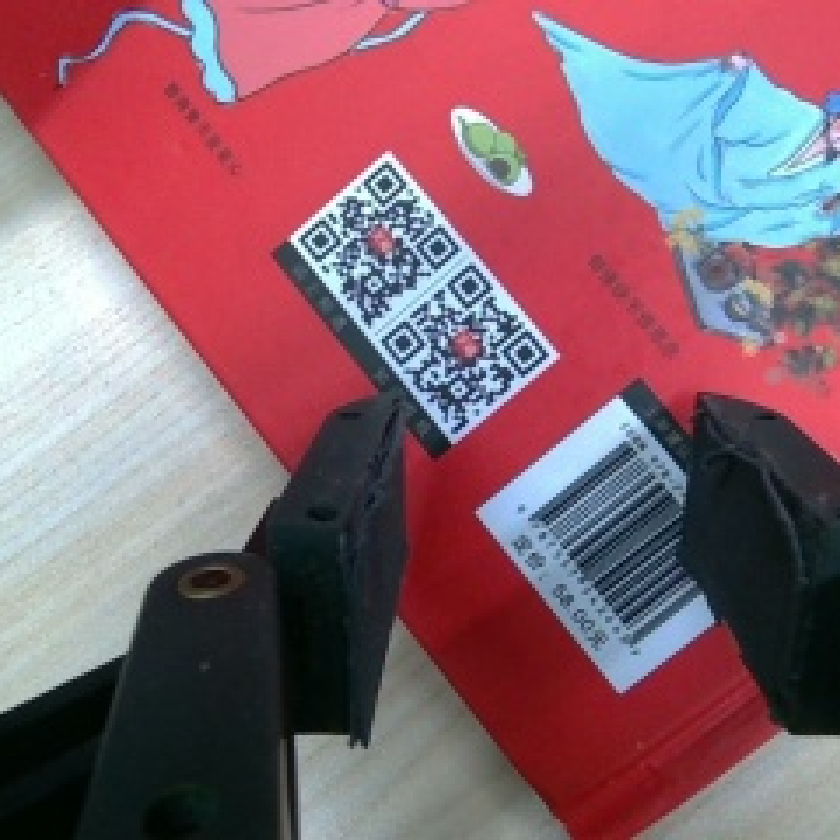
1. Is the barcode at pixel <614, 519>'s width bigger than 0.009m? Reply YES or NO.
YES
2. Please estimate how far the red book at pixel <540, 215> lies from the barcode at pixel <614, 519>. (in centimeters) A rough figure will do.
Straight line: 4cm.
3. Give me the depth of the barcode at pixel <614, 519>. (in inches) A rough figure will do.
Estimated at 4in.
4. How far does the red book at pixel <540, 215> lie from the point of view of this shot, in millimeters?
Approximately 98mm.
